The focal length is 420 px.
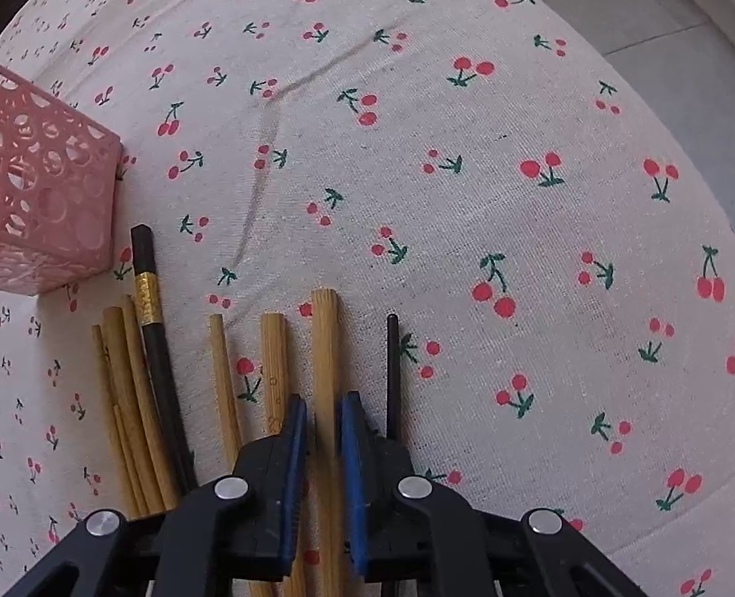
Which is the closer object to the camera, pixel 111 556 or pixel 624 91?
pixel 111 556

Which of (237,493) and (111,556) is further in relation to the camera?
(237,493)

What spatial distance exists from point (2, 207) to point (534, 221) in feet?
0.565

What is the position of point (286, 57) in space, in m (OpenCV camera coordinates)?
(-0.031, -0.099, 0.149)

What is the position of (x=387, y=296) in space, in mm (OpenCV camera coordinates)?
(6, -1, 126)

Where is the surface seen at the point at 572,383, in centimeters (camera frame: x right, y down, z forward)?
(6.0, 2.4, 11.0)

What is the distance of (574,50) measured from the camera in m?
0.122

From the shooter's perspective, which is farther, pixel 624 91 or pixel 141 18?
pixel 141 18

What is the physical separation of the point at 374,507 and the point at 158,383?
0.329 ft

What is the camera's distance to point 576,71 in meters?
0.120

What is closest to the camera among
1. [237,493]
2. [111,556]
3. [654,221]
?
[111,556]

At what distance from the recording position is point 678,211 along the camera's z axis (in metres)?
0.107

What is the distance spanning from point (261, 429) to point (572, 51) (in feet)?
0.575

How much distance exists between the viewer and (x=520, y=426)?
0.112 metres

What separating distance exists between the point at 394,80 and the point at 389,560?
144mm

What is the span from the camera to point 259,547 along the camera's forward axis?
6.1cm

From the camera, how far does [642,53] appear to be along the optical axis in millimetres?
362

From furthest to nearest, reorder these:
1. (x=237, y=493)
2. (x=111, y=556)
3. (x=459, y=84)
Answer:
1. (x=459, y=84)
2. (x=237, y=493)
3. (x=111, y=556)

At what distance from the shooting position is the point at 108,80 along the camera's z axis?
0.178 meters

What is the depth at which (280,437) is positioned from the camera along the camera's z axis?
0.096 meters

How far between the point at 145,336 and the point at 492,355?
120mm

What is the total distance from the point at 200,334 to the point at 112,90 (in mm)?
153

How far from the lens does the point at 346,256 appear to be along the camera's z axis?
131mm
